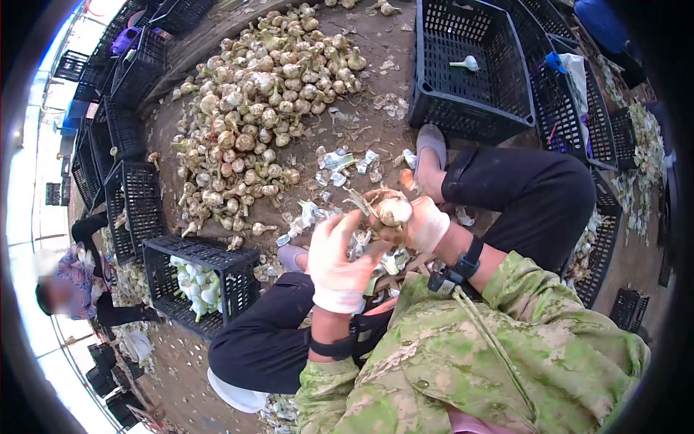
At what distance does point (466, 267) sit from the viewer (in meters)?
0.28

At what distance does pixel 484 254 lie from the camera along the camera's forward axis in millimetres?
275

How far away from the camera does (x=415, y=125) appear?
55.1cm

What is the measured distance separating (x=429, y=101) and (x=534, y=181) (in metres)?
0.29

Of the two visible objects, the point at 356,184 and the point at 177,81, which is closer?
the point at 356,184

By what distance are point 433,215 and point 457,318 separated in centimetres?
14.4

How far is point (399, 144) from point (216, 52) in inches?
38.17

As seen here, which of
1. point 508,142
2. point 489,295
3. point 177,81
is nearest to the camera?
point 489,295

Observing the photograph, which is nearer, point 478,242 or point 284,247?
point 478,242

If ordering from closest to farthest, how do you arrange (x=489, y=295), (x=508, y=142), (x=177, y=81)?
(x=489, y=295) → (x=508, y=142) → (x=177, y=81)

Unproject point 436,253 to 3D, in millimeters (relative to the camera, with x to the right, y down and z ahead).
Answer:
(139, 53, 310)

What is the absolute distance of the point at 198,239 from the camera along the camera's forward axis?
0.75 m

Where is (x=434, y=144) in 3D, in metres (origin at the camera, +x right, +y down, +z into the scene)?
(0.241, -0.195, 0.536)

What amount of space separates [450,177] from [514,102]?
0.32 metres

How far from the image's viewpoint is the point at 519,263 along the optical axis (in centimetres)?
24.1

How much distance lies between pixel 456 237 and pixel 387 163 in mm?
395

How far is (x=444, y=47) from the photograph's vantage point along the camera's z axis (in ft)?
1.76

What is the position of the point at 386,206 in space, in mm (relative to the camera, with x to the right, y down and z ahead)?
(57, -15, 296)

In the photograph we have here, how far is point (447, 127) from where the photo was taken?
0.56 meters

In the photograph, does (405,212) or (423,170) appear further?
(423,170)

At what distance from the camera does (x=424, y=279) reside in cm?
38.6

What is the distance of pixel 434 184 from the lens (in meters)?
0.50

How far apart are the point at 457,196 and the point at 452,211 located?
210mm
